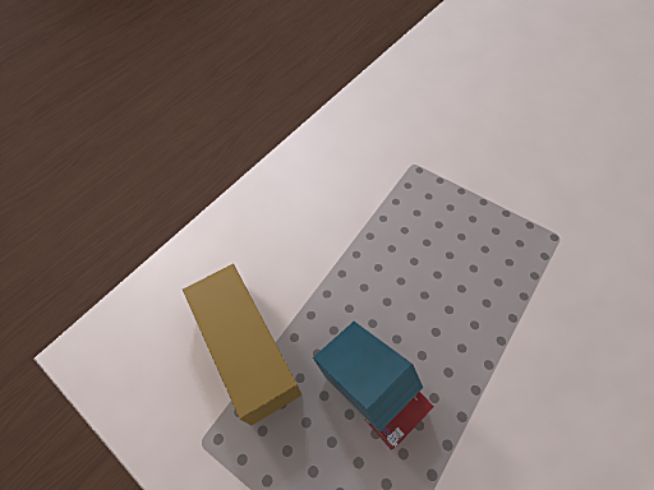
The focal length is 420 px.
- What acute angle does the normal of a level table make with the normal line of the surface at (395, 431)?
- Around 0 degrees
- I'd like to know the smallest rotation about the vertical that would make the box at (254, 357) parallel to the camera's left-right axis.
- Around 60 degrees
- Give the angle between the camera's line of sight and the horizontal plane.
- Around 61 degrees
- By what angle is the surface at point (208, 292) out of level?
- Around 0 degrees
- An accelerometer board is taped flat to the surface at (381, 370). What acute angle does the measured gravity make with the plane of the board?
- Around 58 degrees
